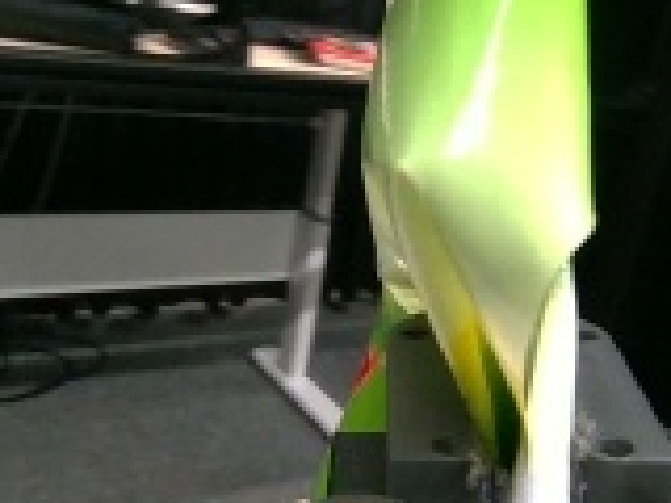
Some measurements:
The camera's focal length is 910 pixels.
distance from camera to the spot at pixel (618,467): 78 millimetres.
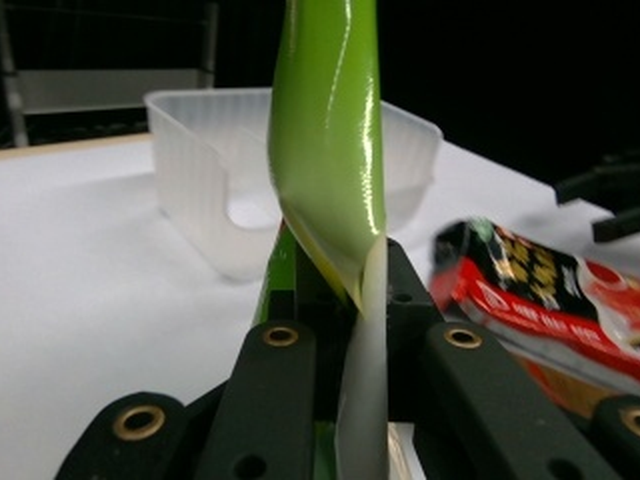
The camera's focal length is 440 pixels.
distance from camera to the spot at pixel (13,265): 274 millimetres.
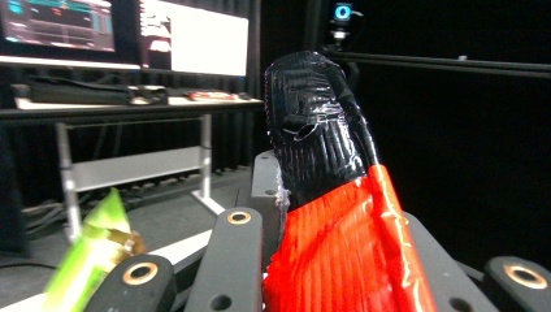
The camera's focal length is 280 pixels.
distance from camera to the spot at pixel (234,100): 1351 millimetres.
